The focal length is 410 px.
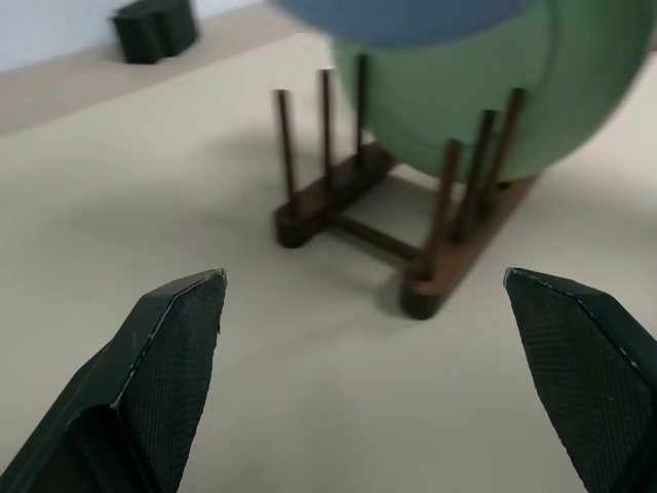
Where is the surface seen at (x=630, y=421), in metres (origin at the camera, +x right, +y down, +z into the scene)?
(0.045, 0.026, 0.060)

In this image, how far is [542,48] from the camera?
7.67 inches

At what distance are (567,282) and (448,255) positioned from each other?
14.0 centimetres

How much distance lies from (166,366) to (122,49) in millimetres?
586

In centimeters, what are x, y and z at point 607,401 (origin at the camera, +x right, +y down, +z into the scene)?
(4.5, 2.5, 6.5)

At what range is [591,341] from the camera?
6.9cm

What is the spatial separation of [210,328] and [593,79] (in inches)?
8.32

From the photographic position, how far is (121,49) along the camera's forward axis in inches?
20.72

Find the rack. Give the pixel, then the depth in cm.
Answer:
(427, 269), 20.5 cm

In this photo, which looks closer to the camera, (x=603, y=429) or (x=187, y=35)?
(x=603, y=429)

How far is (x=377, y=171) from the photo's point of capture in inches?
12.09

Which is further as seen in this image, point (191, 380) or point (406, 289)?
point (406, 289)

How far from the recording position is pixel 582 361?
0.236 ft

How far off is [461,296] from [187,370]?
18.0cm

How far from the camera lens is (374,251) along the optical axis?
25.5cm

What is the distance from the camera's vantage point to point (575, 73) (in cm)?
19.5

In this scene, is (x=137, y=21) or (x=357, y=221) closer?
(x=357, y=221)

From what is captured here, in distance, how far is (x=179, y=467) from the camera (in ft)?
0.237
